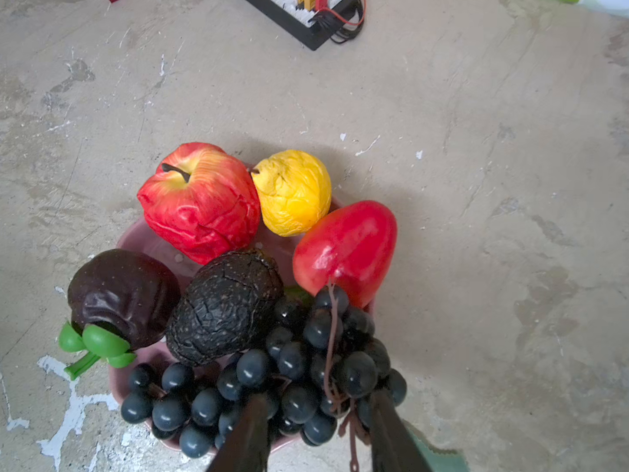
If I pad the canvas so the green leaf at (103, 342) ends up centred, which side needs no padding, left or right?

right

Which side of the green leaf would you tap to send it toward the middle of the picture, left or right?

left

